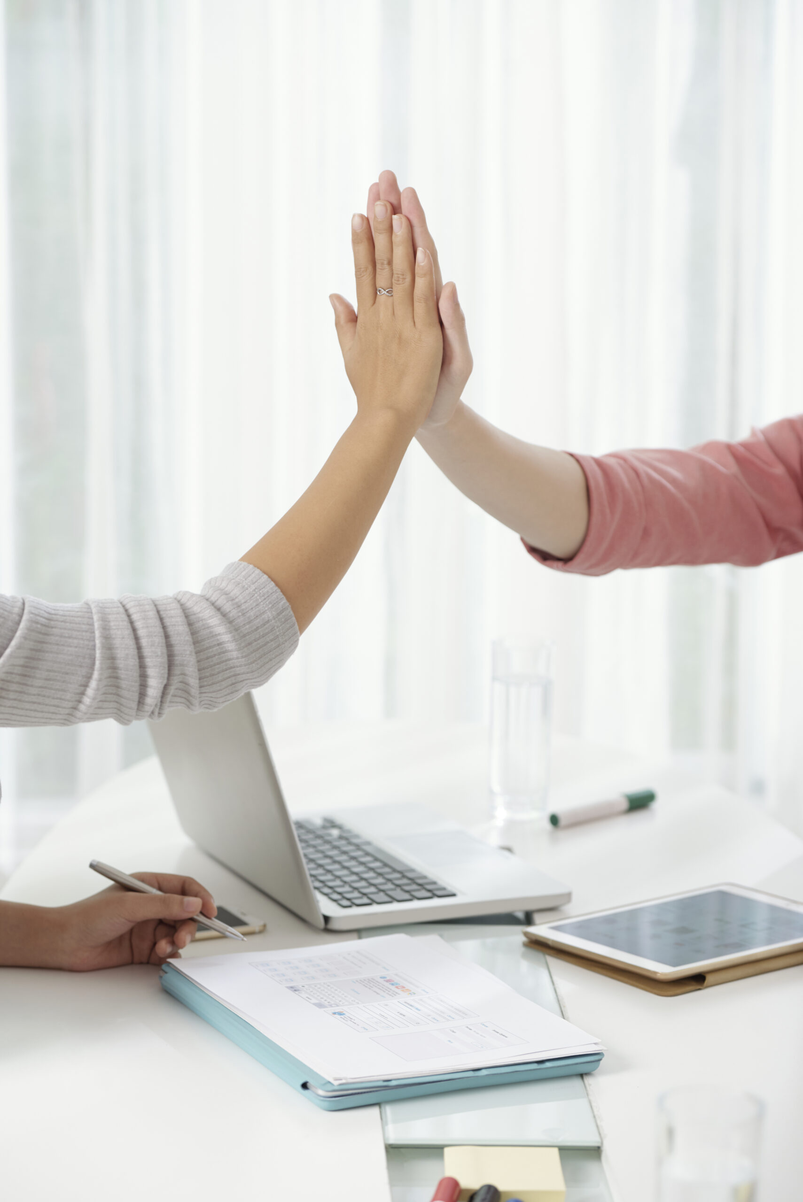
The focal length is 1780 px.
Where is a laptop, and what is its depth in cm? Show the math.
Location: (337, 840)
Edge pixels: (156, 750), (549, 909)
Size in pixels = √((549 - 156)² + (909 - 750)²) = 424 px
Real size ≈ 32.1 cm
Depth = focal length × real size / size in pixels = 1780 × 32.1 / 424 = 134.8 cm
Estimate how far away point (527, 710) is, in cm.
156.5
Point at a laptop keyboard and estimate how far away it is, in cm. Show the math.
Location: (360, 868)
Edge pixels: (298, 840), (456, 896)
Size in pixels = √((456 - 298)² + (896 - 840)²) = 168 px
Real size ≈ 12.8 cm
Depth = focal length × real size / size in pixels = 1780 × 12.8 / 168 = 135.6 cm
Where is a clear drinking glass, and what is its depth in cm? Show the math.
Location: (519, 728)
Edge pixels: (517, 816), (522, 643)
Size in pixels = √((522 - 517)² + (816 - 643)²) = 173 px
Real size ≈ 15.2 cm
Depth = focal length × real size / size in pixels = 1780 × 15.2 / 173 = 156.4 cm
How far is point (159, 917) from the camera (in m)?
1.200
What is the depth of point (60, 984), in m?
1.188
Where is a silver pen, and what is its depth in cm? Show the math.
Location: (151, 889)
Edge pixels: (89, 862), (244, 940)
Size in pixels = √((244 - 89)² + (940 - 862)²) = 174 px
Real size ≈ 12.0 cm
Depth = focal length × real size / size in pixels = 1780 × 12.0 / 174 = 122.8 cm
